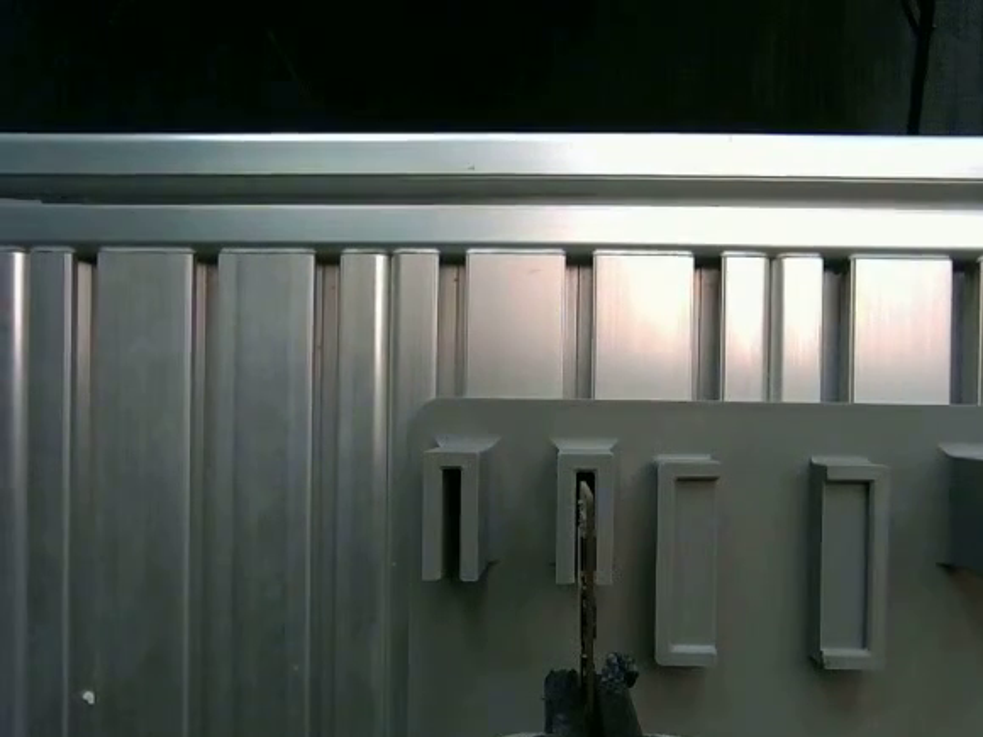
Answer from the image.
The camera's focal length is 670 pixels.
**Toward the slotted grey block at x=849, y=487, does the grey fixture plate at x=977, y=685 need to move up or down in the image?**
Up

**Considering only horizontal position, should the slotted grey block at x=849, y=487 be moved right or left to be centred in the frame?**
Left

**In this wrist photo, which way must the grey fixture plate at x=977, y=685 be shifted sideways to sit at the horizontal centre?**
Left

